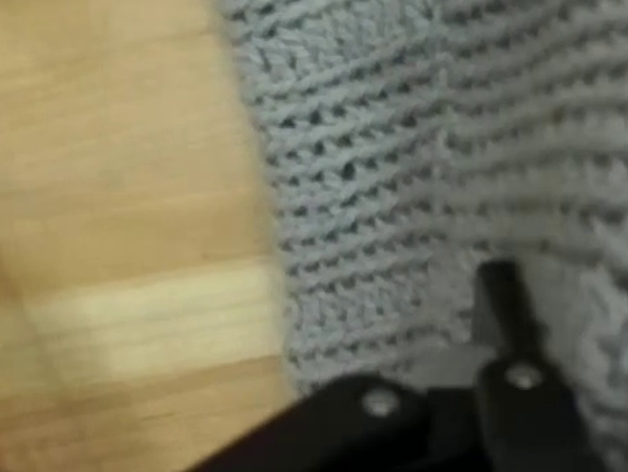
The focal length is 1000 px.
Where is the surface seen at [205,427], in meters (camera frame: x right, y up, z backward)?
(-0.029, -0.051, -0.271)

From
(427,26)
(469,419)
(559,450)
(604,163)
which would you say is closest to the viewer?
(559,450)

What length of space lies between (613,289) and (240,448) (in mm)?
59

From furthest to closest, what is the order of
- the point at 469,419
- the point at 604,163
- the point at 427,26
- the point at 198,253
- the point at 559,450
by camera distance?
the point at 198,253, the point at 427,26, the point at 604,163, the point at 469,419, the point at 559,450

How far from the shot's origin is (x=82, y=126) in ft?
0.827

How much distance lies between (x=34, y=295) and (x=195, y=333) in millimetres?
43

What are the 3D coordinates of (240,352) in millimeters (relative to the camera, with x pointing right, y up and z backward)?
(-19, -31, -264)

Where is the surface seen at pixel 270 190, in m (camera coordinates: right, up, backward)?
(-0.010, 0.011, -0.245)

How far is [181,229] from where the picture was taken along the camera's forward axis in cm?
25.7

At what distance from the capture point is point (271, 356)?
26.3 cm

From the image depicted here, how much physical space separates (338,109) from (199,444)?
101mm

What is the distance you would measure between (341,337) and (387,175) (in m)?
0.043

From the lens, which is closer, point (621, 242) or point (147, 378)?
point (621, 242)

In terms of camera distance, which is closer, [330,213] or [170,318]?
[330,213]

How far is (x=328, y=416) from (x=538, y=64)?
86 millimetres

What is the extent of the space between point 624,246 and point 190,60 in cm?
13.7

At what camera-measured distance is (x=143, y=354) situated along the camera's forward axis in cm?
26.7

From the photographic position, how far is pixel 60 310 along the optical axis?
0.265 meters

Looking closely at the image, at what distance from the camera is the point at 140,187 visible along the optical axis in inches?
10.03

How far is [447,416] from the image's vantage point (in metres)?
0.126

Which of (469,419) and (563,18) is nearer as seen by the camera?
(469,419)

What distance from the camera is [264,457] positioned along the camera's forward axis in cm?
10.8

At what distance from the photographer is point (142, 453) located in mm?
274
